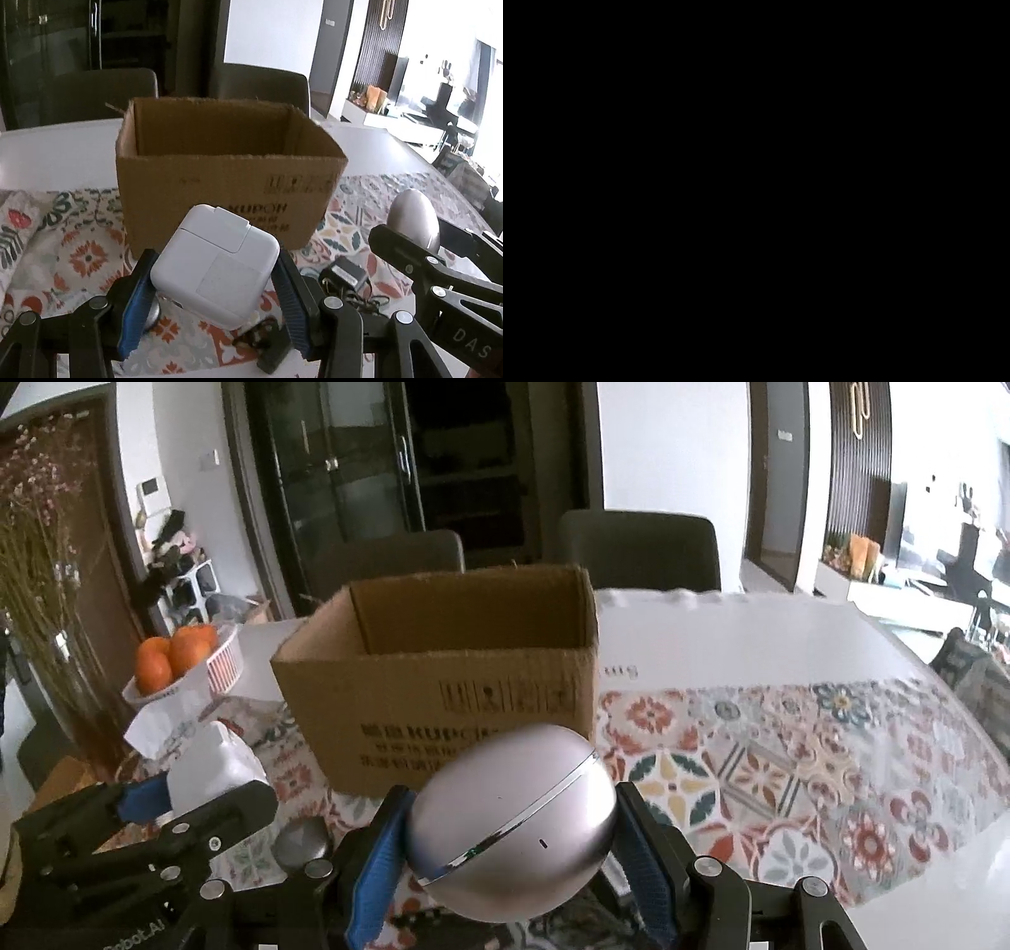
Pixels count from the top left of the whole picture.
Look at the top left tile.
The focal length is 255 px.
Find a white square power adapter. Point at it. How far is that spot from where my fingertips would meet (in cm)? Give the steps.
Where the fingertips would meet: at (214, 256), depth ≈ 13.1 cm
White square power adapter: at (216, 270), depth ≈ 9.5 cm
Forward = object depth - fingertip depth = 9.5 - 13.1 = -3.6 cm
Right of the fingertips ≈ 0.1 cm
Down from the fingertips ≈ -0.4 cm
Total distance = √(forward² + right² + down²) = √((-3.6)² + 0.1² + (-0.4)²) = 3.6 cm
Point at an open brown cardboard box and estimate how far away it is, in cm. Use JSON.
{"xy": [229, 190], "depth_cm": 23.9}
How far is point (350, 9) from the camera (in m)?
2.059
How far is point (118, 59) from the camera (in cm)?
140.6
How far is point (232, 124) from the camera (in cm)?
35.2
